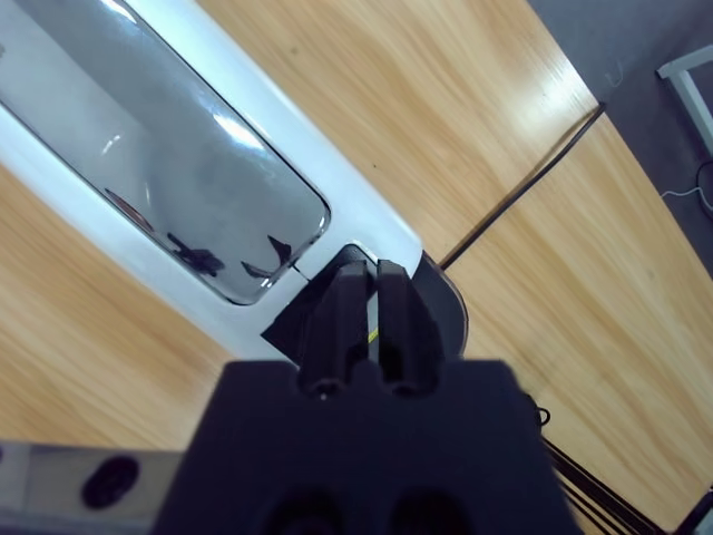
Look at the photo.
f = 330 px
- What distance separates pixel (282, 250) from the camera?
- The camera is 11.6cm from pixel (282, 250).
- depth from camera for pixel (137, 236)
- Depth: 11.1cm.
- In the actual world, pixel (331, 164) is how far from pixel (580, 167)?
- approx 38.4cm
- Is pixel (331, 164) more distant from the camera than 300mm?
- No.
